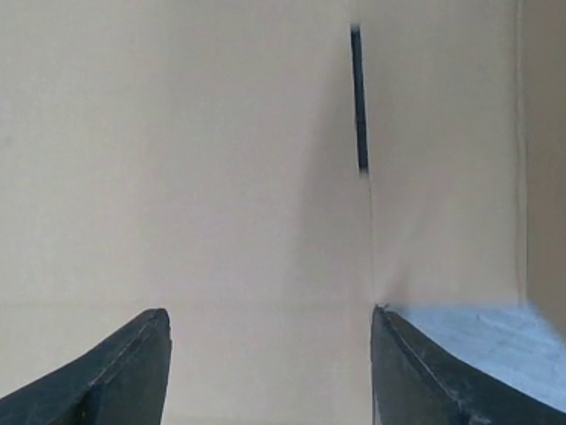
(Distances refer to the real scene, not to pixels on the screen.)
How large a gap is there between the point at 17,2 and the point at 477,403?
294 millimetres

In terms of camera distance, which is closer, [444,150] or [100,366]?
[100,366]

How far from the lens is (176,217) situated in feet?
0.942

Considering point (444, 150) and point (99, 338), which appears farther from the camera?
point (99, 338)

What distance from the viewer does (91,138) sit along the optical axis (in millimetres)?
293

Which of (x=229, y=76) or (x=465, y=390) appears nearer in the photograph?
(x=465, y=390)

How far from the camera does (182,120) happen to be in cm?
28.0

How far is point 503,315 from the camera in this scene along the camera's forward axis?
0.834 feet

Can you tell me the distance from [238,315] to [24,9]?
0.599ft

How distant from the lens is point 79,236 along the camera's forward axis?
30.2cm

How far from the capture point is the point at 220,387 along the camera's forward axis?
0.961 ft

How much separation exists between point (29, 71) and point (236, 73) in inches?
4.30

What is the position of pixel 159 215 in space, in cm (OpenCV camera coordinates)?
(-6.0, 0.2, 28.9)

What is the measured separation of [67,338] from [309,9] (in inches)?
8.12

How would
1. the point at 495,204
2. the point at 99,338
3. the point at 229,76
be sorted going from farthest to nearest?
the point at 99,338 > the point at 229,76 > the point at 495,204

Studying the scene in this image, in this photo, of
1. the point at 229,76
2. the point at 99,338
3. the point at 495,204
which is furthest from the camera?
the point at 99,338

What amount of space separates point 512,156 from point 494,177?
11mm

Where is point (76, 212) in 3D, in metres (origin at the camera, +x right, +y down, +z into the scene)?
(-0.105, 0.000, 0.301)

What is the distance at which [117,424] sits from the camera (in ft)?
0.324

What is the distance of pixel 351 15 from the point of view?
25.5 cm

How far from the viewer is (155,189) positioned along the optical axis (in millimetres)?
288

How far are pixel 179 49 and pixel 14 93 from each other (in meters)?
0.093

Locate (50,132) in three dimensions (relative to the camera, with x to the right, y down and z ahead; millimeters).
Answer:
(-117, -40, 299)
